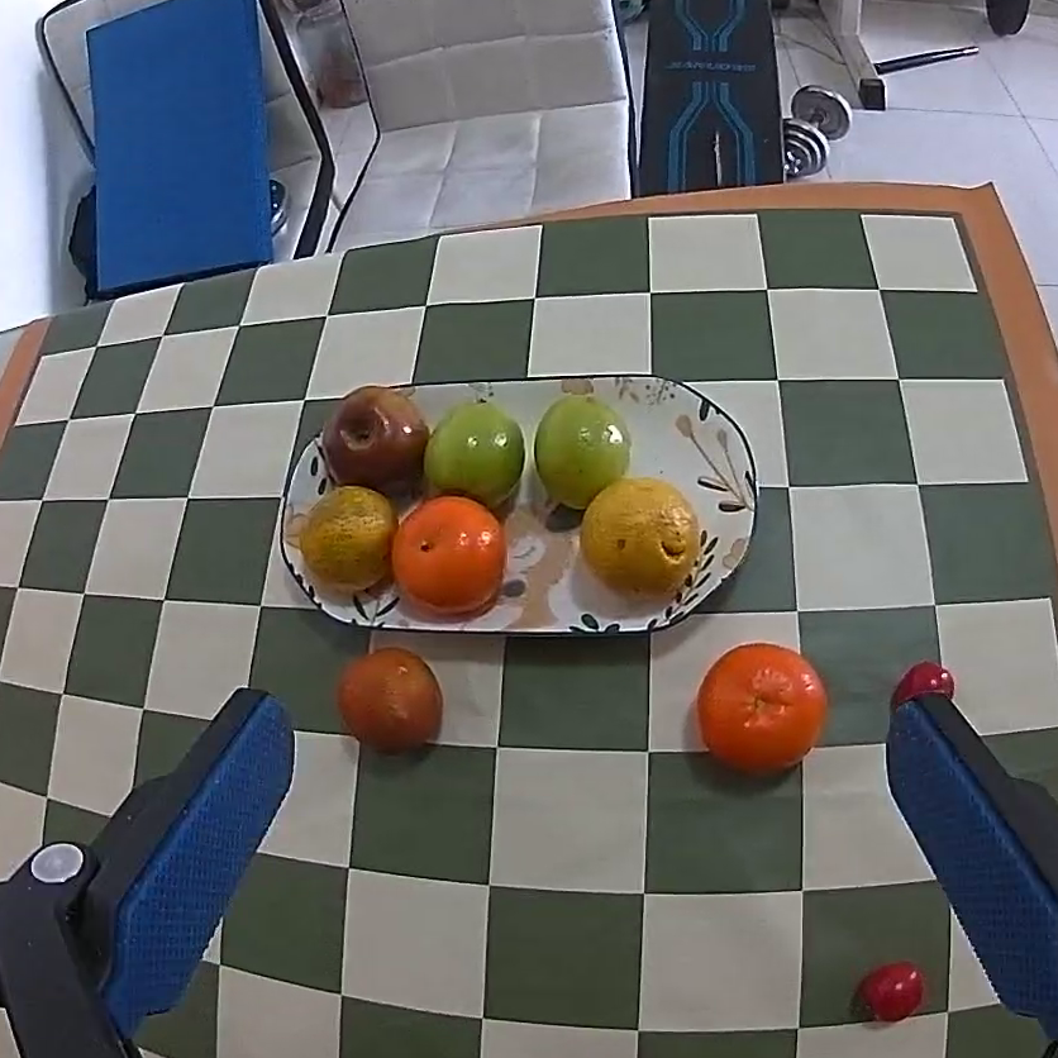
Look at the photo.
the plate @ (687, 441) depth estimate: 0.447 meters.
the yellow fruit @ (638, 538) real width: 0.057 meters.
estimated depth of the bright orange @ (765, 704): 0.342 meters.
